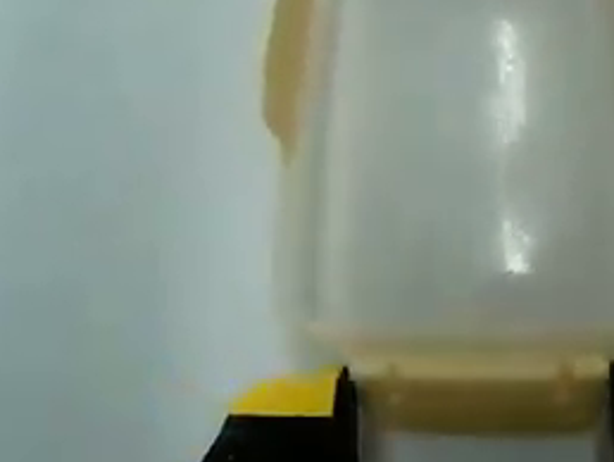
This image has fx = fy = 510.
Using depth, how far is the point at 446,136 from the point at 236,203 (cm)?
6.9 centimetres
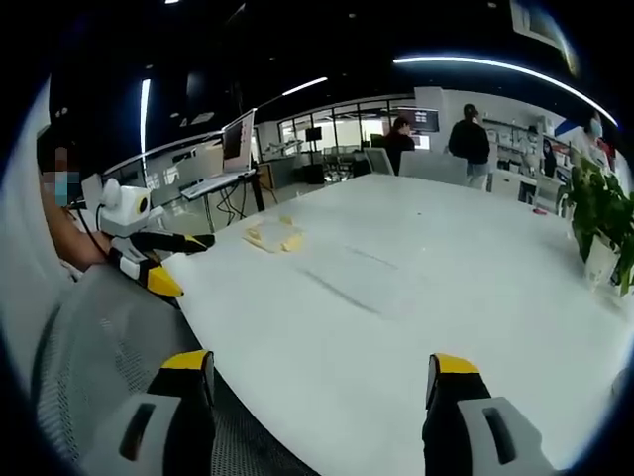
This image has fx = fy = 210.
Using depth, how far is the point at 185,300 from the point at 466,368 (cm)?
40.2 centimetres
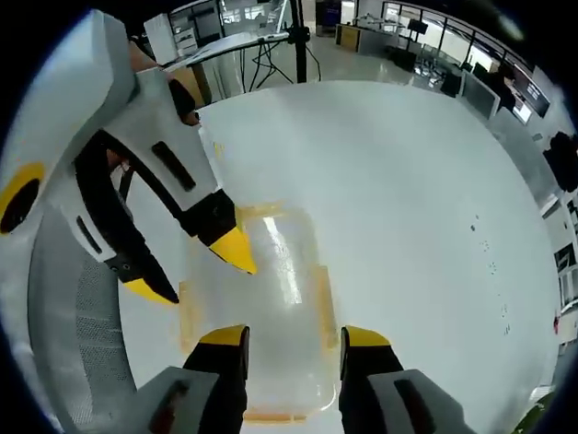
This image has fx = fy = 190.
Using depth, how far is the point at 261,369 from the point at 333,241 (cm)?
16.7 centimetres
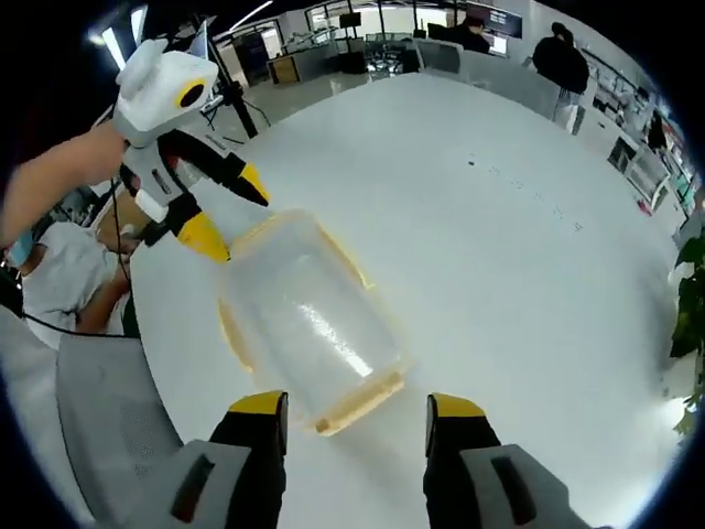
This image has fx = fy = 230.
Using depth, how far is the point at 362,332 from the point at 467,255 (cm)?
14.3 centimetres
